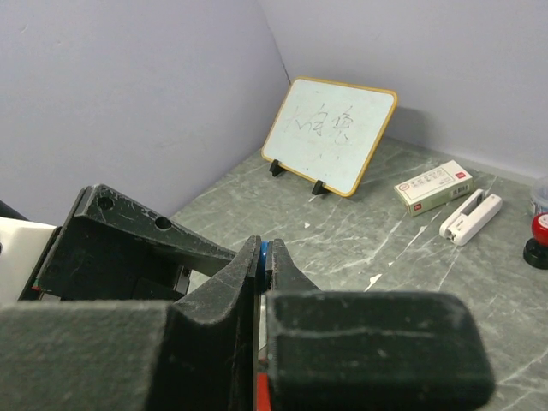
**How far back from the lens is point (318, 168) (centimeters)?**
69.5 centimeters

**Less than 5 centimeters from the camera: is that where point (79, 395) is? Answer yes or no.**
yes

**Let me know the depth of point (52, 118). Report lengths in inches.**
24.9 inches

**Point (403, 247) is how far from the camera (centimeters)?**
54.0 centimeters

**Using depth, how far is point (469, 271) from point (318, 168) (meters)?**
0.336 meters

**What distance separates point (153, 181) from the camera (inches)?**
31.4 inches

